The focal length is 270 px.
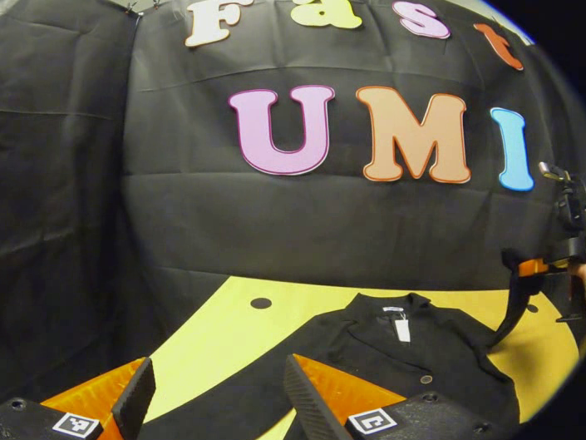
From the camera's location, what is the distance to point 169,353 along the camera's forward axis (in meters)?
0.369

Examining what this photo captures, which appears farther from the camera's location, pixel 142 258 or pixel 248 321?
pixel 142 258

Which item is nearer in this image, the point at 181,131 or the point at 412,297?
the point at 412,297

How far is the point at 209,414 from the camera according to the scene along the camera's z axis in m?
0.255

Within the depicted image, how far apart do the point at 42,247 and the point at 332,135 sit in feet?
2.799

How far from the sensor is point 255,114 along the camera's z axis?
29.80 inches

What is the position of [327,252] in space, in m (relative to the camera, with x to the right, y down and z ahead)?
(0.106, 0.108, 0.789)

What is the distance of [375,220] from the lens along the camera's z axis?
0.752 metres

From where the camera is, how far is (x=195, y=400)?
0.278 metres

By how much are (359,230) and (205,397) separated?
2.042 ft

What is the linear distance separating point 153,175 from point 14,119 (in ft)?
1.791

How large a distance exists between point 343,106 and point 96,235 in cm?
87.2

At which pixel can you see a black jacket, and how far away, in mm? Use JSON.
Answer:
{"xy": [419, 349], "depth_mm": 429}

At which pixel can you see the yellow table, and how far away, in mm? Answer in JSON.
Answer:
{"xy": [219, 333], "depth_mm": 455}

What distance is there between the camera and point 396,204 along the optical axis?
0.732 metres

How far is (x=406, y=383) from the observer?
0.332 metres

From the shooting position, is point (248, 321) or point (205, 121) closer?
point (248, 321)

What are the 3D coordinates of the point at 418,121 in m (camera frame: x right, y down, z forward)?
(0.390, -0.320, 0.667)

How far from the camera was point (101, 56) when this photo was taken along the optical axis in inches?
24.33
